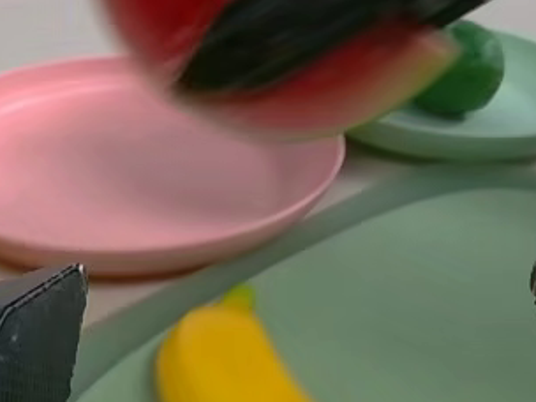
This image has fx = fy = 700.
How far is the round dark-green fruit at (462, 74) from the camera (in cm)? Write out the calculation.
Physical size: about 5.6 cm
Edge pixels: (436, 117), (490, 30)
Size in pixels = sqrt((490 - 436)^2 + (117 - 30)^2) = 102 px
Distance from the camera = focal length * physical size / size in pixels = 700 * 5.6 / 102 = 38.4 cm
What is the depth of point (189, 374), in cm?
19.6
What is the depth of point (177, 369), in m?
0.20
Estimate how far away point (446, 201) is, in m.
0.33
